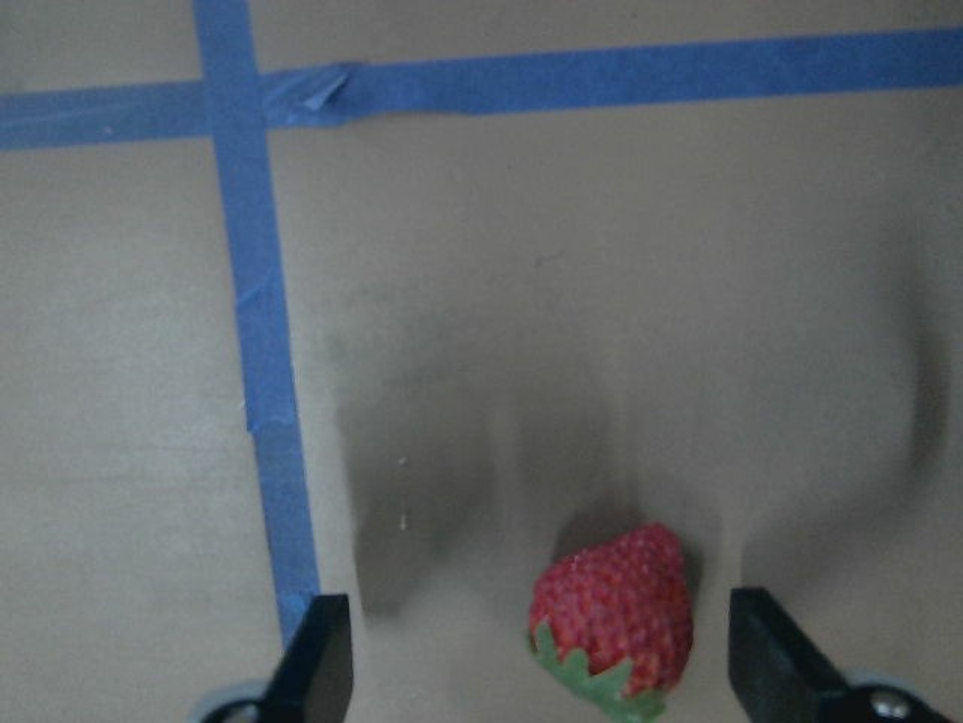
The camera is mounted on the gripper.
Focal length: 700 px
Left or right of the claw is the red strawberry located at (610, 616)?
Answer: right
